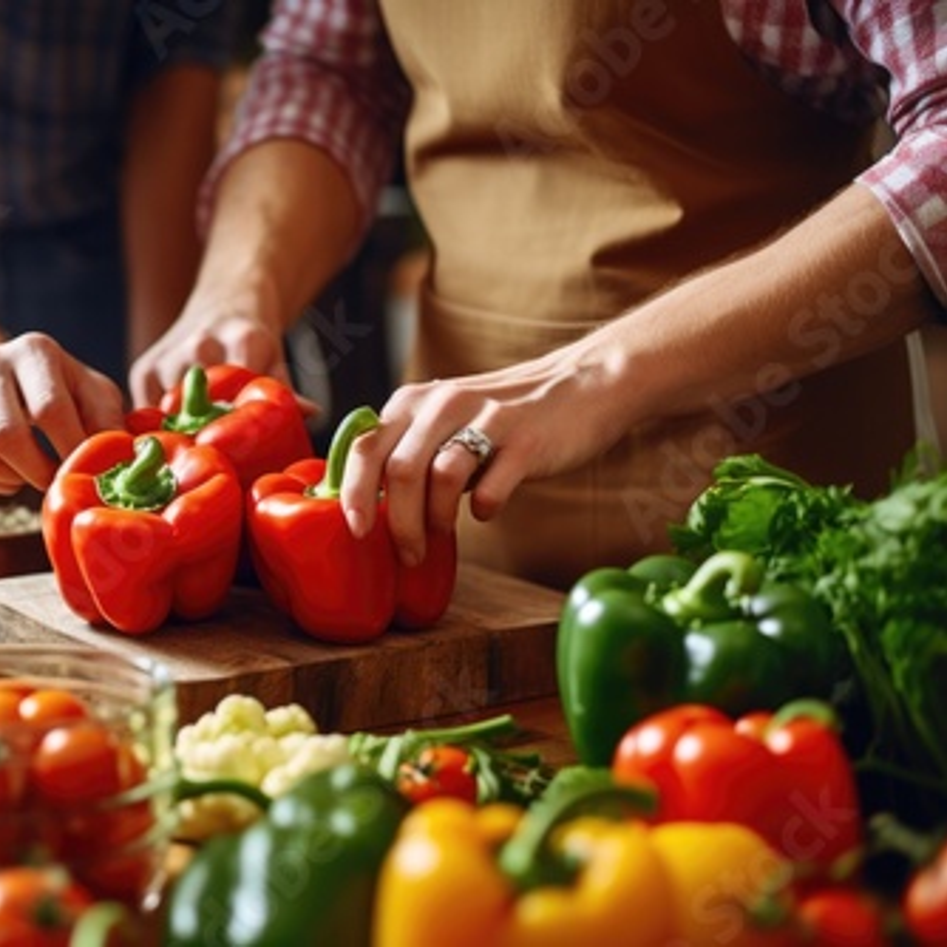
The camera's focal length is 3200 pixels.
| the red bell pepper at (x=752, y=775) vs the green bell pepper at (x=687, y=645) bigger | the green bell pepper |
